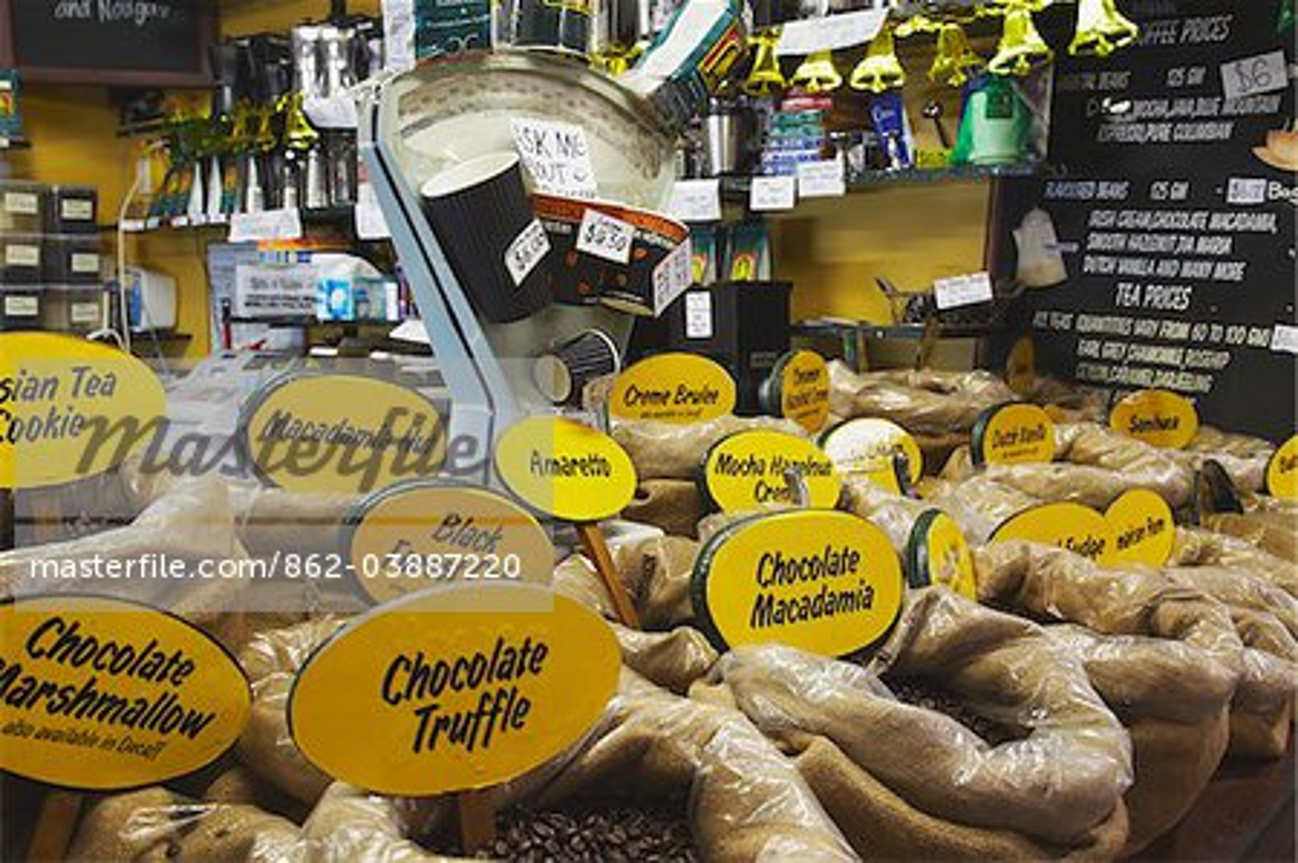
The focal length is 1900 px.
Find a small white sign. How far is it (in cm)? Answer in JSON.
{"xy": [555, 157], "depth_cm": 215.0}
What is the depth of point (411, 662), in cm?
148.1
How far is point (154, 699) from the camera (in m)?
1.54
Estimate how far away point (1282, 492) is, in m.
2.78
